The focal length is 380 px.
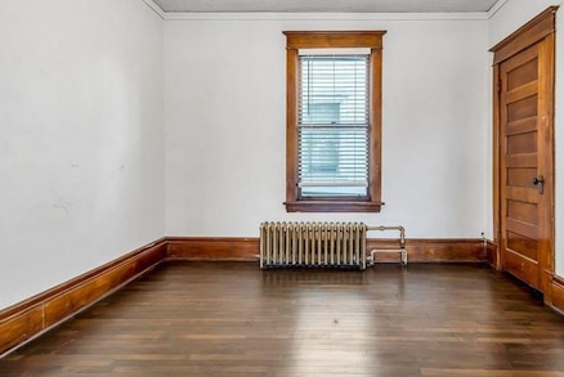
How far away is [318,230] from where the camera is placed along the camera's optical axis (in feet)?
13.4

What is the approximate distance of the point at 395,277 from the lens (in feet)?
12.1

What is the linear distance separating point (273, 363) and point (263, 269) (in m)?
1.95

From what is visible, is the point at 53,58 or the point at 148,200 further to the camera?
the point at 148,200

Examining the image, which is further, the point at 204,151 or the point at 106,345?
the point at 204,151

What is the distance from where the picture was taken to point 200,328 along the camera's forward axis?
8.82 ft

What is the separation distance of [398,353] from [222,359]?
1.01 meters

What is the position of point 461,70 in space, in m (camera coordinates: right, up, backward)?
(2.02, 1.33, -4.00)

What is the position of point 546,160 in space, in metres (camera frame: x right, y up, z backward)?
(2.13, 0.23, -2.83)

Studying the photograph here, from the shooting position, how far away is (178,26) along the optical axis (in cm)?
439

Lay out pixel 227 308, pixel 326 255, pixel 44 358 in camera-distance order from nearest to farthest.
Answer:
pixel 44 358, pixel 227 308, pixel 326 255

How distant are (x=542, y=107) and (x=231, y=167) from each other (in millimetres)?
3153

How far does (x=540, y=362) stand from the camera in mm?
2036

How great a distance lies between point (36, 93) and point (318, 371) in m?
2.44

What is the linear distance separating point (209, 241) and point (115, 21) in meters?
2.40

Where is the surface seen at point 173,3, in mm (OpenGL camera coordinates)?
(-1139, 1979, -4095)

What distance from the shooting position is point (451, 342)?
90.5 inches

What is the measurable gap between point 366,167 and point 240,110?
1577 millimetres

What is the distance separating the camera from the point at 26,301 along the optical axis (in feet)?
8.57

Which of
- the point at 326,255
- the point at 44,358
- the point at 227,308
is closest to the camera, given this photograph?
the point at 44,358

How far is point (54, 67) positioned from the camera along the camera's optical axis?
2.78 meters

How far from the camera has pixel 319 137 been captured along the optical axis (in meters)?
4.30

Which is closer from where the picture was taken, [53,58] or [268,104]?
[53,58]
